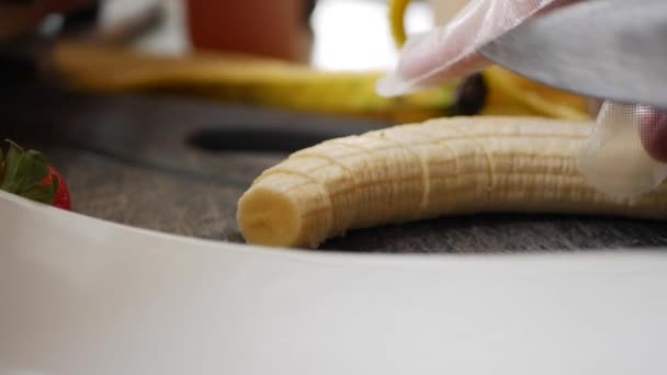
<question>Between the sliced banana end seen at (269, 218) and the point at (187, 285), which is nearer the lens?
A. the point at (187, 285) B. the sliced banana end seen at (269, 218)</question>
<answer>A</answer>
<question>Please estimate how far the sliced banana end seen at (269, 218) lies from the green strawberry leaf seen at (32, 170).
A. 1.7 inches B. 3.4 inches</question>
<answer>B</answer>
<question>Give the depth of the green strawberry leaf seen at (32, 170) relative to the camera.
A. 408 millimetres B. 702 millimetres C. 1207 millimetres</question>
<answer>A</answer>
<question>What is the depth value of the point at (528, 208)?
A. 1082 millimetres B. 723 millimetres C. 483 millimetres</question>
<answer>C</answer>
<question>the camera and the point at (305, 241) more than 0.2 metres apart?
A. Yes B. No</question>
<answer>A</answer>
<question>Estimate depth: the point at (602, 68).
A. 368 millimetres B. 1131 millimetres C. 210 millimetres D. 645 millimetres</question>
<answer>A</answer>
